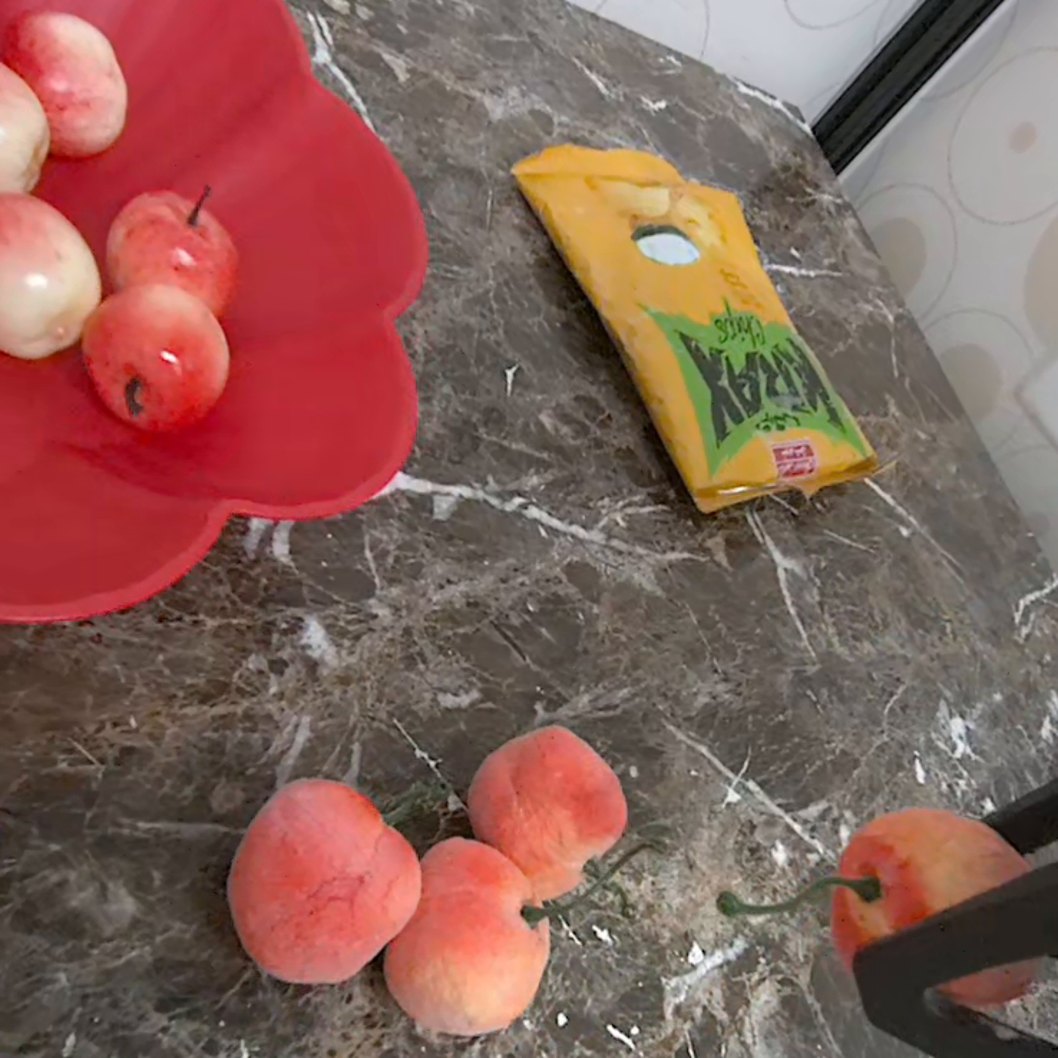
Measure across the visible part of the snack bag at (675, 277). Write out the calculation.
Real size ≈ 18.0 cm
Edges: (605, 151), (792, 488)
Size in the image = √((792 − 605)² + (488 − 151)²) = 385 px
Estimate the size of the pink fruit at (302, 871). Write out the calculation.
Real size ≈ 3.8 cm
Edges: (253, 820), (378, 950)
Size in the image = √((378 − 253)² + (950 − 820)²) = 180 px
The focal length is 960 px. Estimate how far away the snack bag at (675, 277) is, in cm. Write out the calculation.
Distance from the camera = focal length × real size / size in the image = 960 × 18.0 / 385 = 44.9 cm
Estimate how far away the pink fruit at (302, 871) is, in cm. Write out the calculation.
Distance from the camera = focal length × real size / size in the image = 960 × 3.8 / 180 = 20.3 cm
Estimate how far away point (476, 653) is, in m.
0.308
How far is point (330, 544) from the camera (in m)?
0.293
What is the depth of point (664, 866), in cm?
31.6
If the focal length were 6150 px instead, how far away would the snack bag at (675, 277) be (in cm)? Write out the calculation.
Distance from the camera = focal length × real size / size in the image = 6150 × 18.0 / 385 = 287.5 cm
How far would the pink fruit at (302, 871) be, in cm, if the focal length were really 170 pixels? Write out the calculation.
Distance from the camera = focal length × real size / size in the image = 170 × 3.8 / 180 = 3.6 cm
